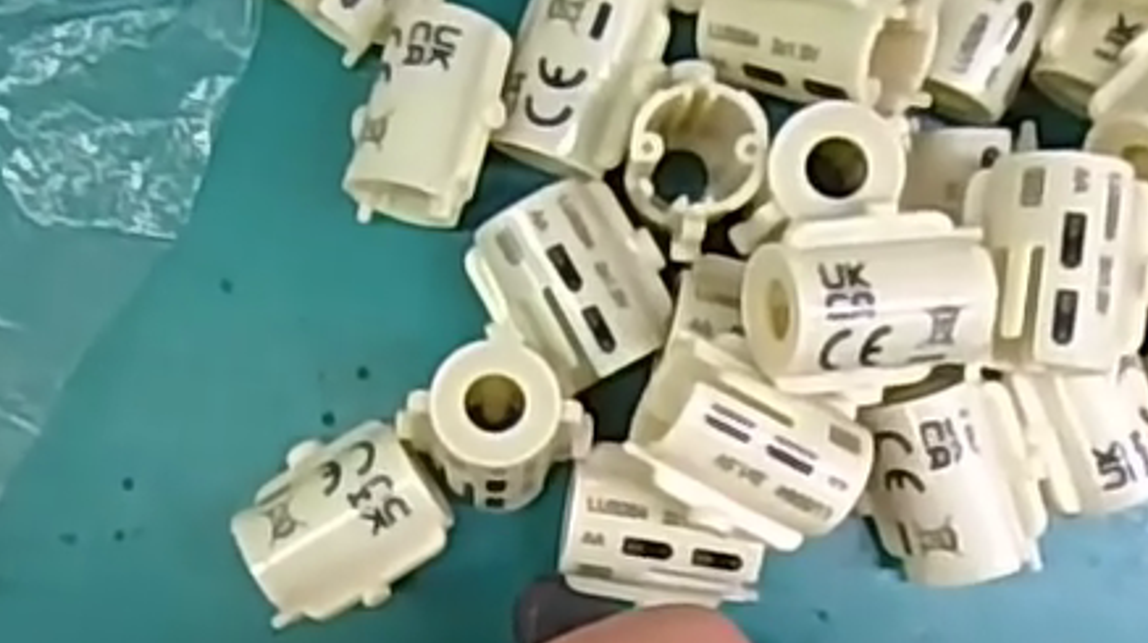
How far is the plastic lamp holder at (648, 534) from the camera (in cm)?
17.1
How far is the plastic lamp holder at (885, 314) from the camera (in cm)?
15.5
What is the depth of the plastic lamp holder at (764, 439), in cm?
15.8
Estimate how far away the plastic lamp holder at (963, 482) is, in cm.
16.9
